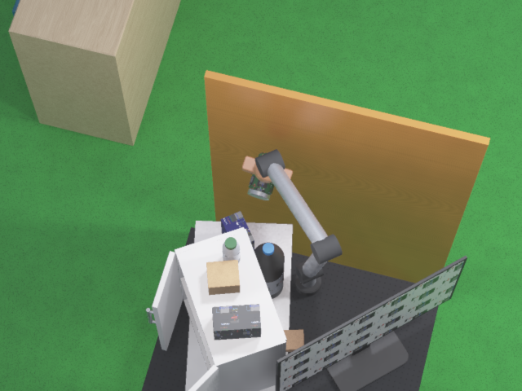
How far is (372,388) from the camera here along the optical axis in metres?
4.029

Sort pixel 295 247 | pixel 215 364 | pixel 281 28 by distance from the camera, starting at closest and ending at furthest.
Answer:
1. pixel 215 364
2. pixel 295 247
3. pixel 281 28

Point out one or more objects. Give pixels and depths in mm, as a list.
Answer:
- box (294,339): 4053 mm
- monitor (368,337): 3907 mm

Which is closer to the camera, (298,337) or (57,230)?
(298,337)

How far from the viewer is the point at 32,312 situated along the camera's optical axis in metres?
4.911

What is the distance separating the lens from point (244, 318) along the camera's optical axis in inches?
141.64

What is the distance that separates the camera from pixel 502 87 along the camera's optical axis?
5.221 meters

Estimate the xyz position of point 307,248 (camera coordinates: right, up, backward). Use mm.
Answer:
(155, -174, -4841)

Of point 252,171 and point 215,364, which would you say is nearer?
point 215,364

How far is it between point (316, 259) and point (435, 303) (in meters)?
0.471

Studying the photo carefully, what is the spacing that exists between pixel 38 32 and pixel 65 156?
70.6 cm

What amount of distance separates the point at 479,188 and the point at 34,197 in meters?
1.547

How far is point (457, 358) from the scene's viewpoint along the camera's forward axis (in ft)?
15.920

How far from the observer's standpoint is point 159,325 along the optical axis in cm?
384.0

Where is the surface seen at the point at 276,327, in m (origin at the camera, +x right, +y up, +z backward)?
(0.038, -0.333, -3.672)

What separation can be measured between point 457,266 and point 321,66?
1.664 m

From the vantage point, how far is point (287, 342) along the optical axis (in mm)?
4049

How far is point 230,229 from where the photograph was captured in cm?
402.9
